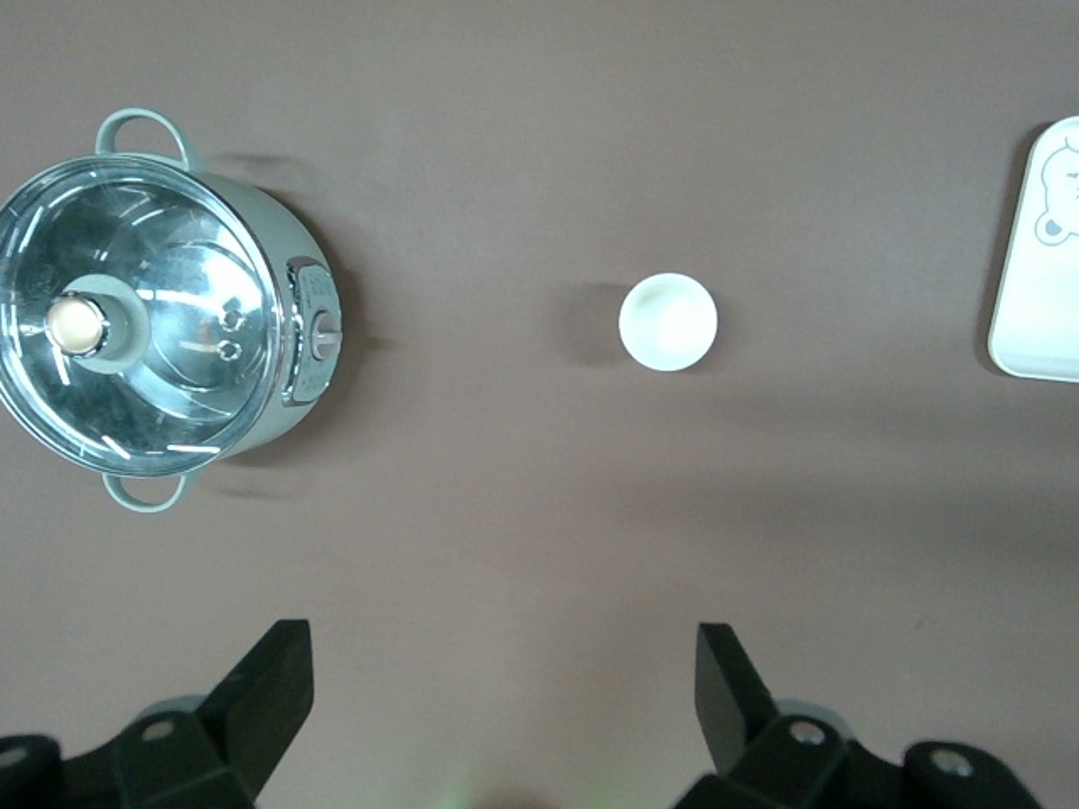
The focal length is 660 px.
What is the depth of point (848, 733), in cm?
65.7
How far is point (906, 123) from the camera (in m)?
0.562
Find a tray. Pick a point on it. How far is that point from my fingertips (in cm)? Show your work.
Where the fingertips would meet: pixel (503, 658), depth ≈ 16.4 cm
Tray: pixel (1046, 253), depth ≈ 57.1 cm
Ahead = object depth − fingertip depth = 57.1 − 16.4 = 40.7 cm
Right of the fingertips ≈ 45.2 cm
Down from the fingertips ≈ -20.2 cm
Distance = √(ahead² + right² + down²) = √(40.7² + 45.2² + (-20.2)²) = 64.1 cm
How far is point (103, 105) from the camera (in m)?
0.595
